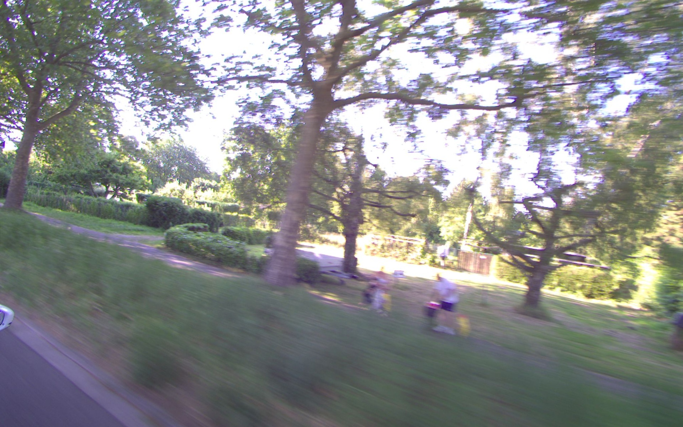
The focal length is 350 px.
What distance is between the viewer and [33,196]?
119 ft

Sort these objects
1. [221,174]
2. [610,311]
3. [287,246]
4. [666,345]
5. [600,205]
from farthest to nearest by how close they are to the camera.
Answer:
[610,311], [221,174], [666,345], [600,205], [287,246]

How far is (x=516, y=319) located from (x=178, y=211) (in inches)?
965

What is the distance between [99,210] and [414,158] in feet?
99.2

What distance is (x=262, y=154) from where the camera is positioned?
1700 centimetres

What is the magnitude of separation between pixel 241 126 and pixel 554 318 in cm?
1345

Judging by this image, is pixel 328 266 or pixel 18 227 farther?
pixel 328 266

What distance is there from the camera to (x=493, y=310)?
44.6ft

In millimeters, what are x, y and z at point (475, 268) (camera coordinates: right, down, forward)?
(9258, 3044, 24557)

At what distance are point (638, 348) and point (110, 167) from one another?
1746 inches

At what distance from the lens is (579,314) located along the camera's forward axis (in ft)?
50.6

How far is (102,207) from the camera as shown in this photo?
1227 inches

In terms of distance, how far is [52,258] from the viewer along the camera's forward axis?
5.28 m

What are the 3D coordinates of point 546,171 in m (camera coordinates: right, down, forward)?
(7.38, -1.79, 12.74)

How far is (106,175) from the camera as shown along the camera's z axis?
38097 mm

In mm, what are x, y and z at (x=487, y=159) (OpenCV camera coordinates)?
(5897, -2508, 14366)

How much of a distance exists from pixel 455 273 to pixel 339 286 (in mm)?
12673

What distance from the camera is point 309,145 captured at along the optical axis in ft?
23.8

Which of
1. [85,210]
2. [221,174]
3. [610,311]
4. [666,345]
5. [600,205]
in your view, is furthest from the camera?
[85,210]

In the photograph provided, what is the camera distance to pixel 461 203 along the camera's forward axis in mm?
17451

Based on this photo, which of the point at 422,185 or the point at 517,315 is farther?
the point at 422,185

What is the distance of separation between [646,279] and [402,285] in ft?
47.4

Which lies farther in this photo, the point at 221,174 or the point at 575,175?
the point at 221,174
